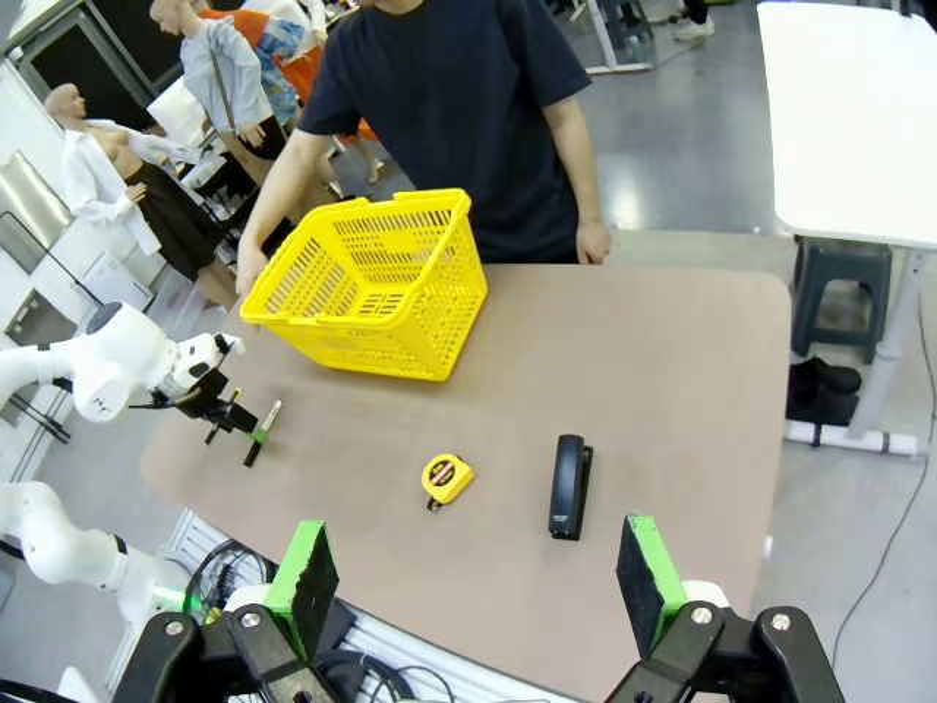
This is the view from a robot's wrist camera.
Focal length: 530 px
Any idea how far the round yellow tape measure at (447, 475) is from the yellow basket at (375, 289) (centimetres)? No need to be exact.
~46 centimeters
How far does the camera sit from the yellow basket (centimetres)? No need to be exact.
~100 centimeters
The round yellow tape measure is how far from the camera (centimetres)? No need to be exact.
~68 centimeters
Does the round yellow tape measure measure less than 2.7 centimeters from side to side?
no
